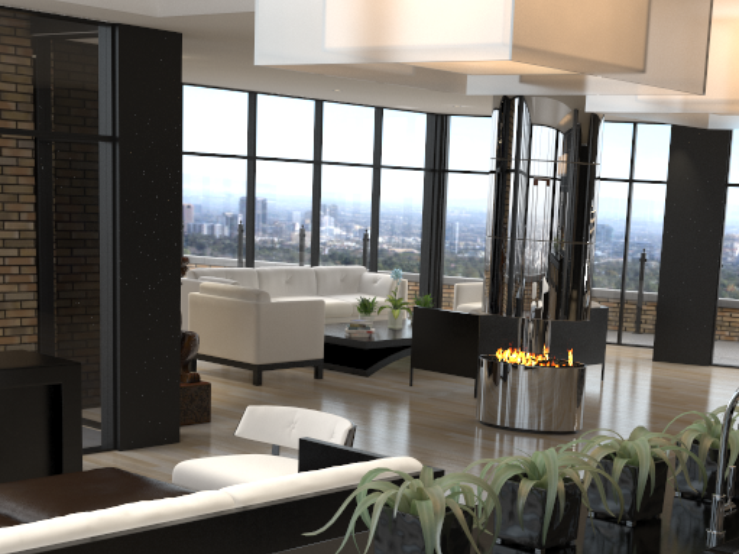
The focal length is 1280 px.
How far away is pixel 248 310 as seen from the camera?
38.1 ft

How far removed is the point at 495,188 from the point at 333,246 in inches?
229

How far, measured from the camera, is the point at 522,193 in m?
9.74

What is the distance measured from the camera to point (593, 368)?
1368 cm

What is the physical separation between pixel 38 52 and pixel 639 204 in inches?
364

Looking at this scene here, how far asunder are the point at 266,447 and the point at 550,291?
2469 mm

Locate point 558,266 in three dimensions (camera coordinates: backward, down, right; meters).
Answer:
(-9.68, -0.08, 1.43)

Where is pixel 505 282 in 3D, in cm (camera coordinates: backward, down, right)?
(-985, 4, 105)

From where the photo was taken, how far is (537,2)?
187 centimetres

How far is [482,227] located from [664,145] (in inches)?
100.0

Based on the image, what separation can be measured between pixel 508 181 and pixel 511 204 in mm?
175

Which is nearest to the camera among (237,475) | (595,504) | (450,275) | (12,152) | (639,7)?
(639,7)

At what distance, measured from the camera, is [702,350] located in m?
14.2

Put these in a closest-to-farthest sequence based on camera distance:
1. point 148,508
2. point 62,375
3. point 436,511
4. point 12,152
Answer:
point 436,511
point 148,508
point 62,375
point 12,152

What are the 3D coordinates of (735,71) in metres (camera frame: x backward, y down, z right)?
(-2.63, -0.42, 0.75)

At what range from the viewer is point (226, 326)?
1183 centimetres

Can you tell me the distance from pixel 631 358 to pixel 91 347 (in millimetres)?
7810

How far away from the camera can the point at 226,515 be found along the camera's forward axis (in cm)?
427

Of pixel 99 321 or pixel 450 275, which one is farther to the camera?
pixel 450 275

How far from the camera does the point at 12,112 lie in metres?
8.09

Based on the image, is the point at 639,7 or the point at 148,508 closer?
the point at 639,7

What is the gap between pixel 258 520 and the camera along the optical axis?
4370 mm
